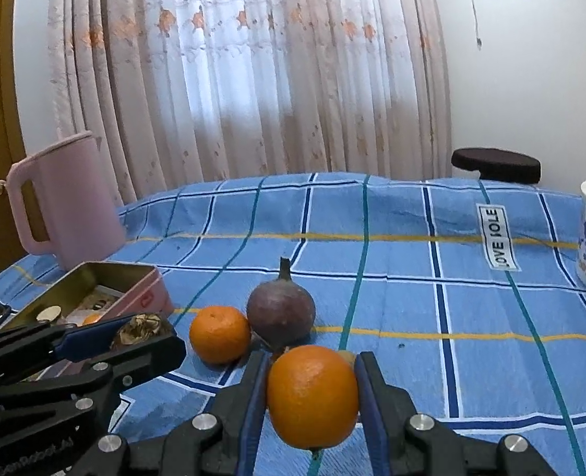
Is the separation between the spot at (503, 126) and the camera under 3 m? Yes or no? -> Yes
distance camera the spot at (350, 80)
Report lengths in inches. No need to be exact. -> 61 in
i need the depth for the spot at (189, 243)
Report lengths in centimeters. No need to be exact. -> 45 cm
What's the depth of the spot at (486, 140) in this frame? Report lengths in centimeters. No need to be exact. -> 205 cm
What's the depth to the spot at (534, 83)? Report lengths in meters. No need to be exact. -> 1.59 m
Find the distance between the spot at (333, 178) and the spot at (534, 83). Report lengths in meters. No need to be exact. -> 2.26 m
